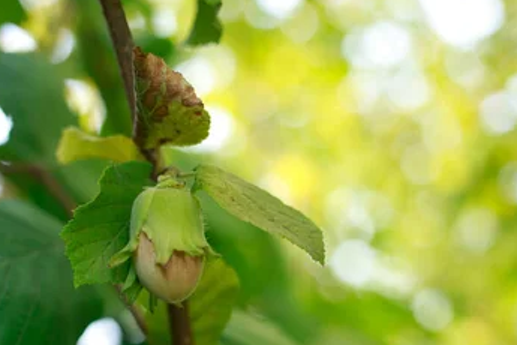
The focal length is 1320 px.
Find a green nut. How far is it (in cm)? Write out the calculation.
Location: (167, 242)
Edge pixels: (167, 177), (167, 300)
Size in the image = 300 - 177 = 123 px
Physical size ≈ 2.6 cm
Distance = focal length · physical size / size in the image = 1320 · 2.6 / 123 = 27.9 cm
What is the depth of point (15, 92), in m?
0.44
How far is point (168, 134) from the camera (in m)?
0.30
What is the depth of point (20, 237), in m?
0.36
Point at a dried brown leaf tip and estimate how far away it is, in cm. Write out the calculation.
Location: (167, 105)
Edge pixels: (137, 48), (188, 144)
Size in the image = √((188 - 137)² + (144 - 48)²) = 109 px
Physical size ≈ 2.4 cm
Distance = focal length · physical size / size in the image = 1320 · 2.4 / 109 = 29.1 cm
